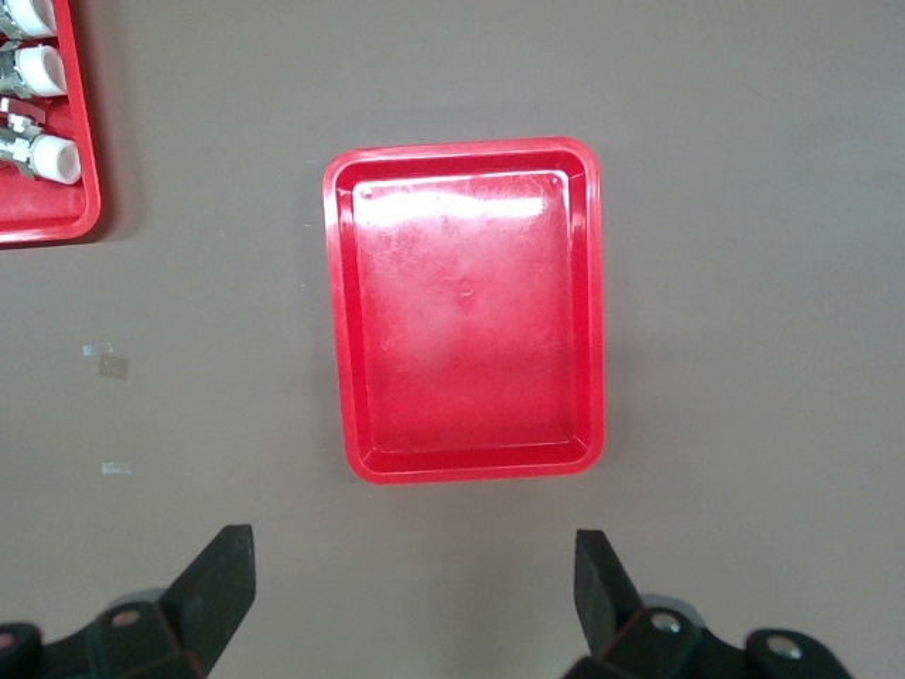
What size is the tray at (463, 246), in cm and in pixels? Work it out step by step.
True size: about 33.2 cm
Edges: (458, 143), (479, 479)
Size in pixels = sqrt((479 - 458)^2 + (479 - 143)^2) = 337 px
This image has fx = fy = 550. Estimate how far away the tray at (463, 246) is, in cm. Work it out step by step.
Depth = focal length * true size / size in pixels = 550 * 33.2 / 337 = 54.2 cm
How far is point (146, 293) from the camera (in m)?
0.56
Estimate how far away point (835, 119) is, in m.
0.54
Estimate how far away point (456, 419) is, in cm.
58.1
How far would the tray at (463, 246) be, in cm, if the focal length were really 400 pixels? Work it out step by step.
Depth = focal length * true size / size in pixels = 400 * 33.2 / 337 = 39.4 cm
